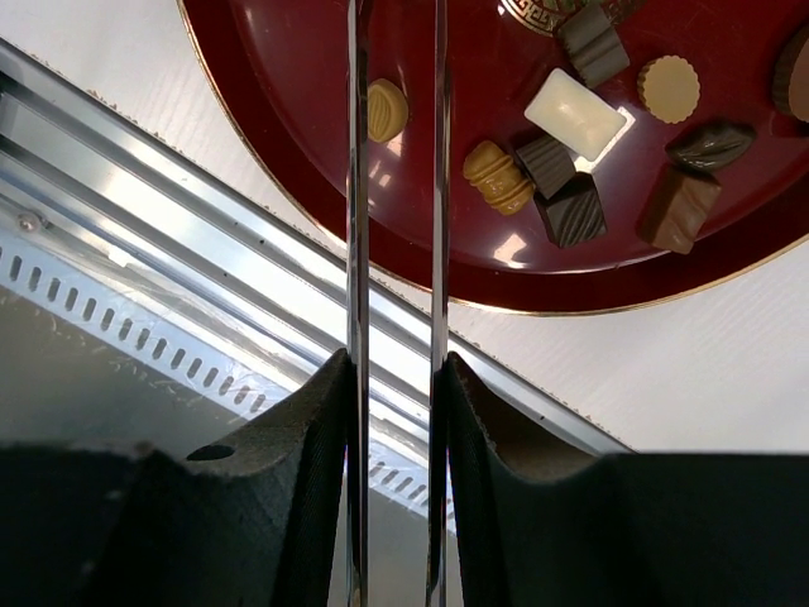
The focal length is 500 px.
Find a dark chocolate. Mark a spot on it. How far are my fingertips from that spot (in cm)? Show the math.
Where the fingertips would meet: pixel (397, 362), depth ≈ 14.9 cm
Dark chocolate: pixel (714, 146), depth ≈ 20.1 cm
Forward = object depth − fingertip depth = 20.1 − 14.9 = 5.2 cm
Right of the fingertips ≈ 12.9 cm
Down from the fingertips ≈ -8.2 cm
Straight-line distance = √(forward² + right² + down²) = √(5.2² + 12.9² + (-8.2)²) = 16.1 cm
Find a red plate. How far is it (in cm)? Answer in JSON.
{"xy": [273, 53], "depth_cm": 20.9}
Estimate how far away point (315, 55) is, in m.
0.208
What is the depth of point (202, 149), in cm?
23.6
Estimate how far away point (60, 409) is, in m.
0.324
